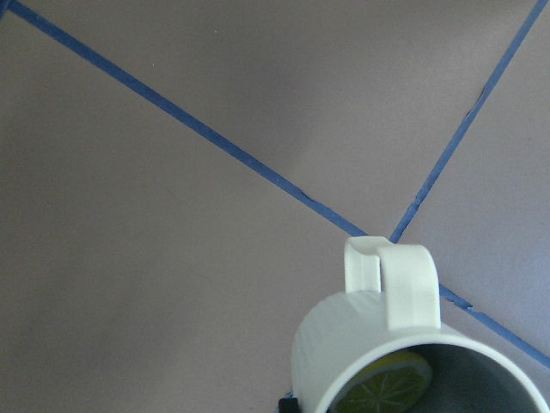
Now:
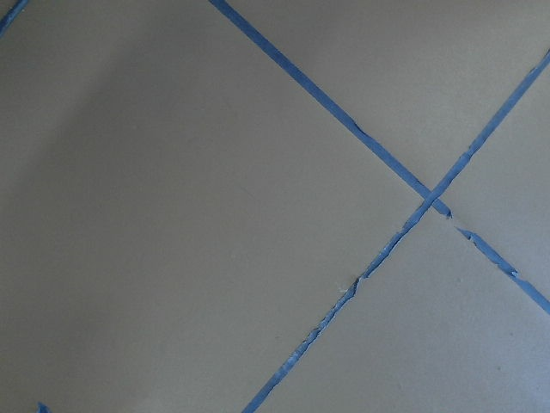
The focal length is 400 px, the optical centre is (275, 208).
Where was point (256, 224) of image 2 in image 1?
[217, 307]
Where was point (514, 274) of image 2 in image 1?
[469, 308]
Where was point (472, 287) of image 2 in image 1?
hidden
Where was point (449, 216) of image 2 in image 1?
hidden
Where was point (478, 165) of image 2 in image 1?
[426, 213]
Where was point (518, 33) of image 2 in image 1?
[451, 80]
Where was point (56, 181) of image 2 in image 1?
out of view
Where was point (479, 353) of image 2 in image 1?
hidden
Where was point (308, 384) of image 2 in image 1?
out of view
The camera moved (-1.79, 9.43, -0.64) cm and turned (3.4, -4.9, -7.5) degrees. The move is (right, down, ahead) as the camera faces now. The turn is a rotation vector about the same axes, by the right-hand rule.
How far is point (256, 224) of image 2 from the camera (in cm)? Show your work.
Same point in image 1: (217, 307)
Lens distortion: small
With the camera's turn undone = (217, 307) rotated by (-3.4, 4.9, 7.5) degrees = (237, 325)
Shift in y = 325 − 224 = 101 px
Pixels from centre = 325 − 208 = 117 px
Depth = (focal length × move down − pixels from centre × move ahead) / shift = (400 × 9.43 − 117 × (-0.64)) / 101 = (3772 − (-74.88)) / 101 = 3846.88 / 101 = 38.1 cm
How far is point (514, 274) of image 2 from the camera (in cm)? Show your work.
Same point in image 1: (469, 308)
Lens distortion: small
With the camera's turn undone = (469, 308) rotated by (-3.4, 4.9, 7.5) degrees = (500, 367)
Shift in y = 367 − 274 = 93 px
Pixels from centre = 367 − 208 = 159 px
Depth = (focal length × move down − pixels from centre × move ahead) / shift = (400 × 9.43 − 159 × (-0.64)) / 93 = (3772 − (-101.76)) / 93 = 3873.76 / 93 = 41.7 cm
